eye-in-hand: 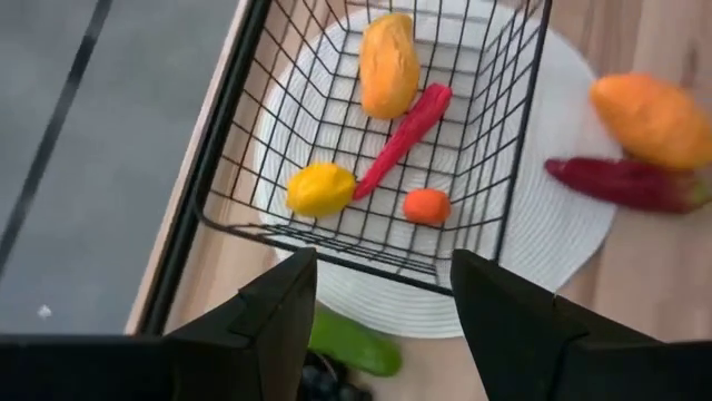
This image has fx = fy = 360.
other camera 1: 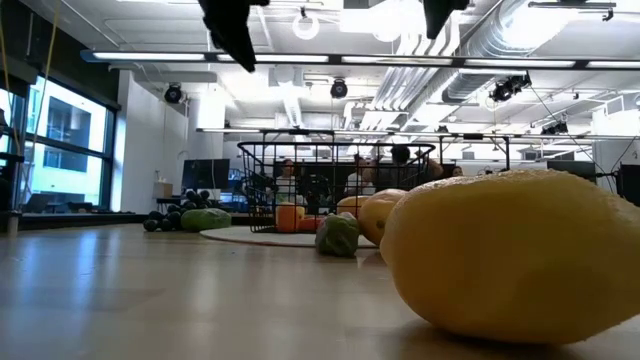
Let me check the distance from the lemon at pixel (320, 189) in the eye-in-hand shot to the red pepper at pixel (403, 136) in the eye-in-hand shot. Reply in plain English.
The straight-line distance between the lemon at pixel (320, 189) in the eye-in-hand shot and the red pepper at pixel (403, 136) in the eye-in-hand shot is 9.3 centimetres.

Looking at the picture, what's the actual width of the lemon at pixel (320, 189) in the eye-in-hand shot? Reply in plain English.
The lemon at pixel (320, 189) in the eye-in-hand shot is roughly 6.4 centimetres across.

